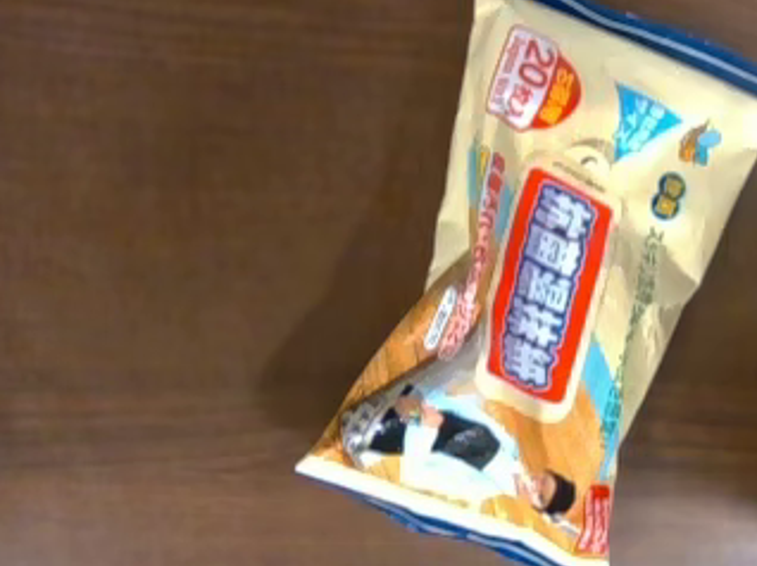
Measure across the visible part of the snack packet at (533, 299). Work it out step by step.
Physical size: about 21.9 cm
Opposite edges: (444, 534), (640, 19)
Size in the image = sqrt((640 - 444)^2 + (534 - 19)^2) = 551 px
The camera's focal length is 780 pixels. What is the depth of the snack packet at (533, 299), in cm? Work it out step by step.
Distance from the camera = focal length * physical size / size in the image = 780 * 21.9 / 551 = 31.0 cm
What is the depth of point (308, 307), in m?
0.326
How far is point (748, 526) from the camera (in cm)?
35.2
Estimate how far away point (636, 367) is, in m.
0.311
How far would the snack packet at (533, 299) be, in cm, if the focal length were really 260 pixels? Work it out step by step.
Distance from the camera = focal length * physical size / size in the image = 260 * 21.9 / 551 = 10.3 cm
